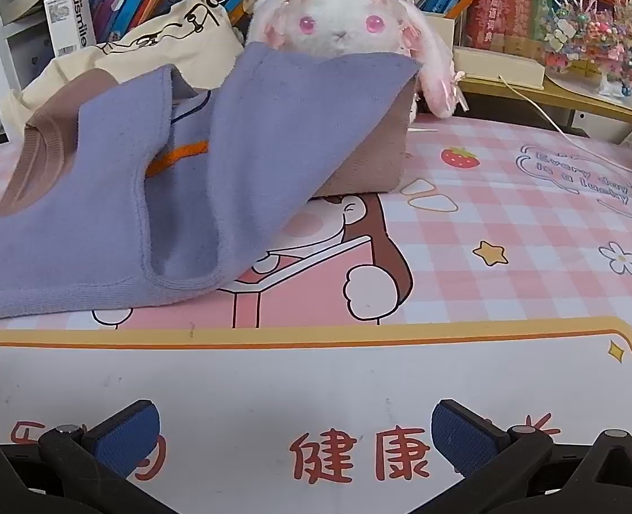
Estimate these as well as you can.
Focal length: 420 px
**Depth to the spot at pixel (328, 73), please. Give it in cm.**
Approximately 31.2 centimetres.

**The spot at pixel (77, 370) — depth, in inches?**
Approximately 8.2 inches.

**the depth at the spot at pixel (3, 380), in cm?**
Approximately 19.9 centimetres.

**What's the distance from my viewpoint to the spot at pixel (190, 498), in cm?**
Approximately 15.7 centimetres.

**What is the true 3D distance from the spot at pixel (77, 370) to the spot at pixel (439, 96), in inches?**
Approximately 15.9 inches.

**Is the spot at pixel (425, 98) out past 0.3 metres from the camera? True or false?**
True.

